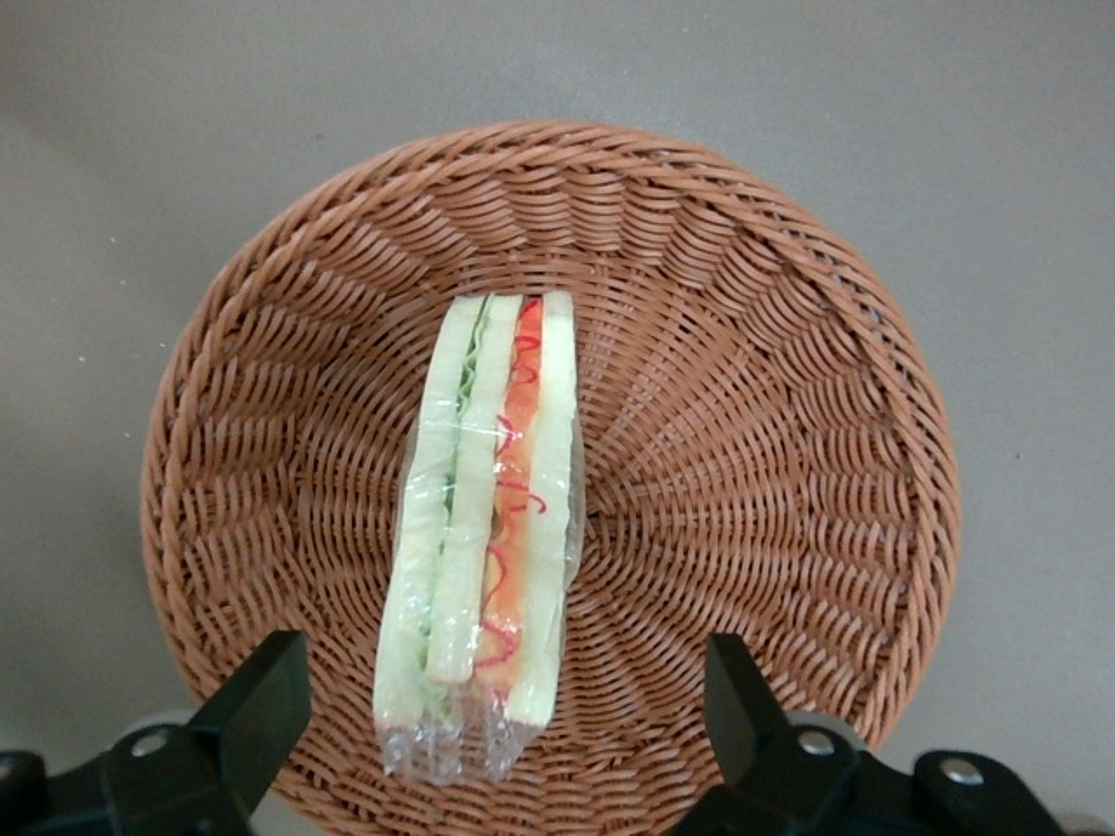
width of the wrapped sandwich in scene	5 cm
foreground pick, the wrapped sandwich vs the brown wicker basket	the wrapped sandwich
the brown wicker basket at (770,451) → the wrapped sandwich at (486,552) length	14 cm
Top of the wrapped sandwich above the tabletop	13 cm
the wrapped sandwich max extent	16 cm
